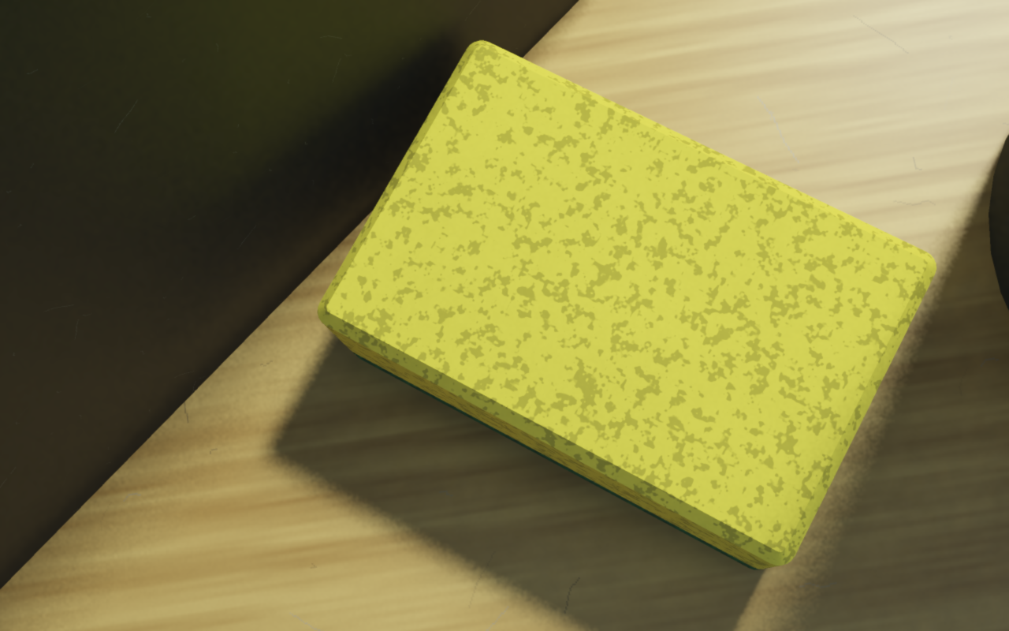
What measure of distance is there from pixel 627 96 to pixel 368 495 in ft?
0.304

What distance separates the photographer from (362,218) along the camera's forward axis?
0.251 metres

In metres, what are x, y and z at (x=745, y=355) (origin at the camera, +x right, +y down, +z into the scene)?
(0.039, 0.006, 0.206)

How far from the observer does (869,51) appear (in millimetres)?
252

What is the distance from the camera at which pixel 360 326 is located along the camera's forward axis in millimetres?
212

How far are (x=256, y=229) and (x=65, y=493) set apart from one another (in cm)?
6.3

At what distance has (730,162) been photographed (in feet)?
0.702

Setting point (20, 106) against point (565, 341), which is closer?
point (20, 106)

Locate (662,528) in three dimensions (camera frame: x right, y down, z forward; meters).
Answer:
(0.029, 0.039, 0.235)

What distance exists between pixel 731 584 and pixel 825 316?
0.183 ft

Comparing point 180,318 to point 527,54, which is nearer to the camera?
point 180,318

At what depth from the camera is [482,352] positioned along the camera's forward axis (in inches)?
8.25

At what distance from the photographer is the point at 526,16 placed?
0.796ft

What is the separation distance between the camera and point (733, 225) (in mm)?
211

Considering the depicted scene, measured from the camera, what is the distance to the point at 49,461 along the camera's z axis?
21.8 cm

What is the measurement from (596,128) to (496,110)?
0.017 m

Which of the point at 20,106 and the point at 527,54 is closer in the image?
the point at 20,106
